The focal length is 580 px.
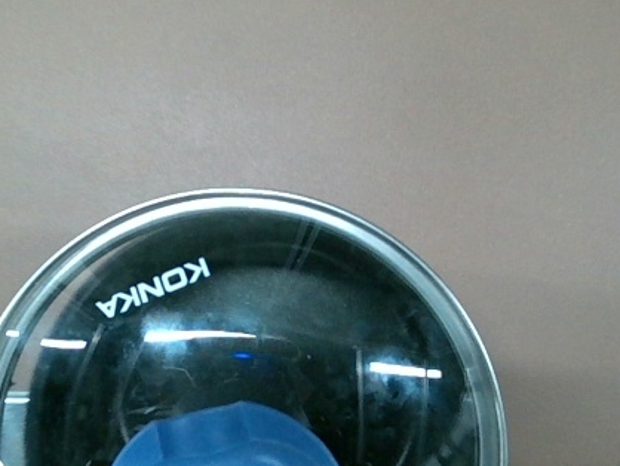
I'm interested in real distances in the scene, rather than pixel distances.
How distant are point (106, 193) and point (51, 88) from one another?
6.0 cm

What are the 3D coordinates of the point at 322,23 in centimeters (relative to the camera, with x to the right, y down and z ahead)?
(0.6, -10.3, 29.0)

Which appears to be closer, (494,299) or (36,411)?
(36,411)

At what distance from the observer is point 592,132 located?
29.5cm

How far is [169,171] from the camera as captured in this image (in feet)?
0.928

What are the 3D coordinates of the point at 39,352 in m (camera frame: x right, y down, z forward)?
(-0.083, 0.037, 0.169)

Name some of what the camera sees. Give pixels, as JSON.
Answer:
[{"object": "glass lid", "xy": [232, 352]}]

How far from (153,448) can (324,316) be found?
65 mm

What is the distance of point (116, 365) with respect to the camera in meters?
0.164

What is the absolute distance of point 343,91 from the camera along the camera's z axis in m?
0.289

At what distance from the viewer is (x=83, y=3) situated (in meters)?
0.285

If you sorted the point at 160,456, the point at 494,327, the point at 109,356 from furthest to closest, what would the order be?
the point at 494,327 → the point at 109,356 → the point at 160,456

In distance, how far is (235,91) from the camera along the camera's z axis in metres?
0.286

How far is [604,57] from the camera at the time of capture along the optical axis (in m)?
0.297

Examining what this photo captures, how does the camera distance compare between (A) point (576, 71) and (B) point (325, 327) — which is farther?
(A) point (576, 71)

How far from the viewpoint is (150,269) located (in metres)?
0.167

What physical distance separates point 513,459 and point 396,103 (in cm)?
18.5

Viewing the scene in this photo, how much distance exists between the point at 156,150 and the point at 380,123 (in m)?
0.111
